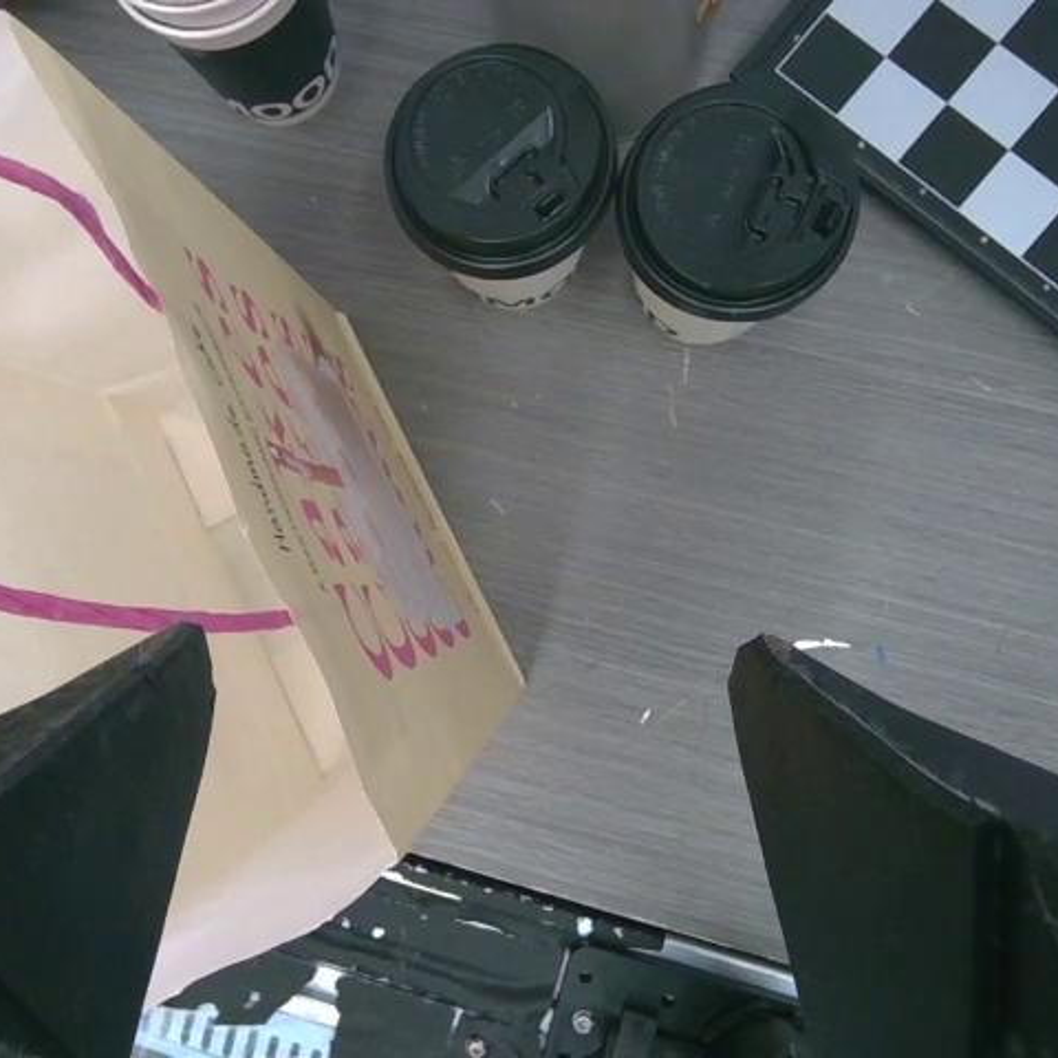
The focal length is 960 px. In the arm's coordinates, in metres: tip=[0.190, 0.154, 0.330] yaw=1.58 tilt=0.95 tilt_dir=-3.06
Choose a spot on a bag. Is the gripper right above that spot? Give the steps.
Bag: pixel (62, 435)
Spot straight below the gripper: (549, 626)
Offset right in the image ≈ -0.190 m
Offset up in the image ≈ 0.079 m
Image right, in the arm's axes = (cos(yaw), sin(yaw)) = (cos(1.58), sin(1.58)) = (-0.009, 1.000)
Image up, in the arm's axes = (-sin(yaw), cos(yaw)) = (-1.000, -0.009)
Move = offset right × image right + offset up × image up = -0.190 × (-0.009, 1.000) + 0.079 × (-1.000, -0.009) = (-0.077, -0.191) m
Target = tip + move = (0.190, 0.154) + (-0.077, -0.191) = (0.113, -0.037) m
Distance to move = √((-0.077)² + (-0.191)²) = 0.206 m
Lined up (within 0.02 m)? 0.206 ≥ 0.02, so no
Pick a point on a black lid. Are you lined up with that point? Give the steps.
Black lid: pixel (497, 148)
Spot straight below the gripper: (549, 626)
Offset right in the image ≈ -0.013 m
Offset up in the image ≈ 0.182 m
Image right, in the arm's axes = (cos(yaw), sin(yaw)) = (cos(1.58), sin(1.58)) = (-0.009, 1.000)
Image up, in the arm's axes = (-sin(yaw), cos(yaw)) = (-1.000, -0.009)
Move = offset right × image right + offset up × image up = -0.013 × (-0.009, 1.000) + 0.182 × (-1.000, -0.009) = (-0.182, -0.015) m
Target = tip + move = (0.190, 0.154) + (-0.182, -0.015) = (0.008, 0.139) m
Distance to move = √((-0.182)² + (-0.015)²) = 0.183 m
Lined up (within 0.02 m)? 0.183 ≥ 0.02, so no
